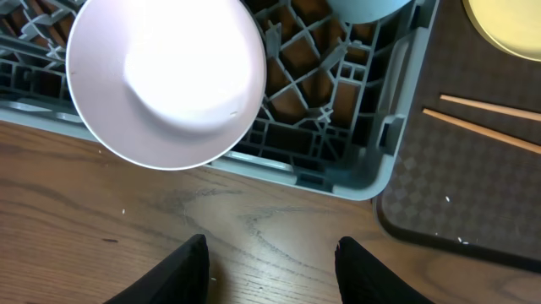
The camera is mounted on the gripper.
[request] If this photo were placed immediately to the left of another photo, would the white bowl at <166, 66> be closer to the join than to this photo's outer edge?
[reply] No
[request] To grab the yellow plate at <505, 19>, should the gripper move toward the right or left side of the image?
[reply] Right
